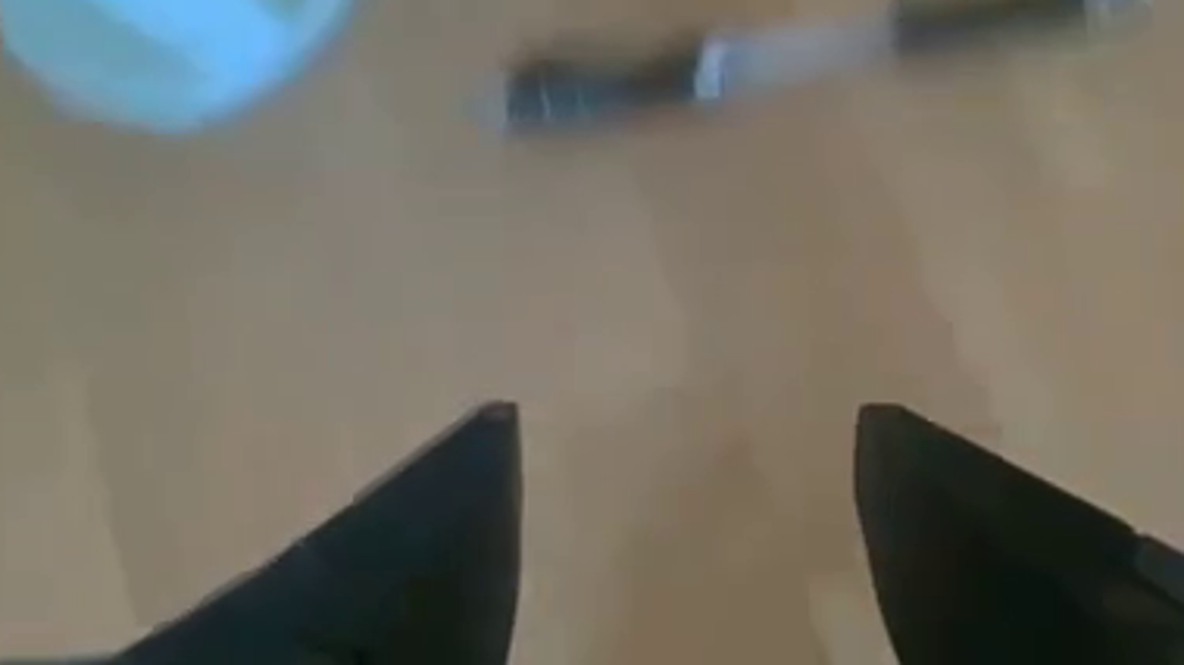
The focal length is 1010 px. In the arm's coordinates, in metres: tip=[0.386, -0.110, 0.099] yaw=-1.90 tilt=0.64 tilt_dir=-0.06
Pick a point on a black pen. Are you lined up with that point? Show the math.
Black pen: at (820, 45)
Going straight down, the gripper lands at: (749, 493)
Offset right in the picture ≈ 0.019 m
Offset up in the picture ≈ 0.095 m
Picture right, in the arm's axes = (cos(yaw), sin(yaw)) = (cos(-1.90), sin(-1.90)) = (-0.323, -0.946)
Picture up, in the arm's axes = (-sin(yaw), cos(yaw)) = (0.946, -0.323)
Move = offset right * picture right + offset up * picture up = 0.019 * (-0.323, -0.946) + 0.095 * (0.946, -0.323) = (0.084, -0.049) m
Goal = tip + move = (0.386, -0.110) + (0.084, -0.049) = (0.470, -0.159) m
Distance to move = sqrt(0.084^2 + (-0.049)^2) = 0.097 m
Lined up (within 0.02 m)? 0.097 >= 0.02, so no
